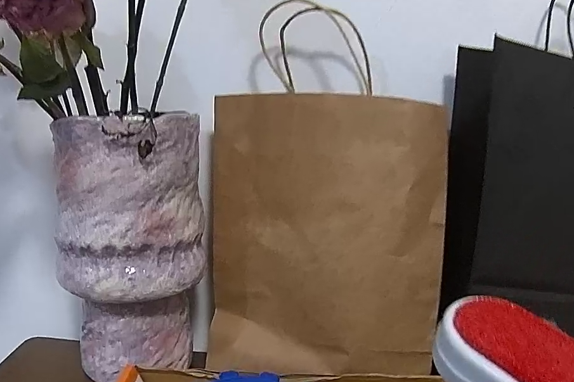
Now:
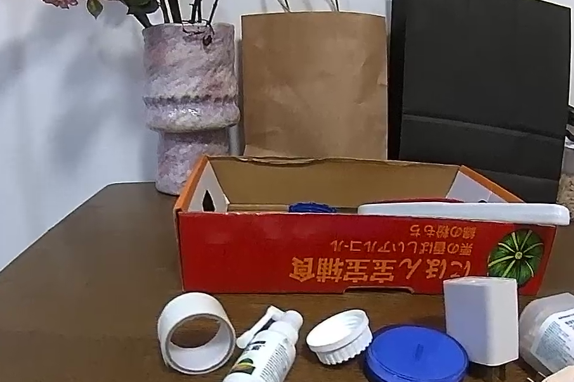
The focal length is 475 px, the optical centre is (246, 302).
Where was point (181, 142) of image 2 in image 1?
[108, 313]
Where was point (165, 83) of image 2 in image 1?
[78, 220]
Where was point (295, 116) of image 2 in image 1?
[294, 272]
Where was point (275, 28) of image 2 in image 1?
[269, 120]
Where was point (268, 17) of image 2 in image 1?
[258, 100]
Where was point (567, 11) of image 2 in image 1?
out of view
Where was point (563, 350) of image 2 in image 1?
out of view
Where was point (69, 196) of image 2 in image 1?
out of view
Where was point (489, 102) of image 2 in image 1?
out of view
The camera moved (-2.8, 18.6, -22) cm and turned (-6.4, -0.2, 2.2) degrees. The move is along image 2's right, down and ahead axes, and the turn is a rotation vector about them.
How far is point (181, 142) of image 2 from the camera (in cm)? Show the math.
Match in image 1: (108, 313)
Lens distortion: too large to triangulate
Depth ≈ 61.0 cm
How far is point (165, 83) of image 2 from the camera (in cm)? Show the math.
Match in image 1: (78, 220)
Lens distortion: too large to triangulate
Depth ≈ 56.0 cm
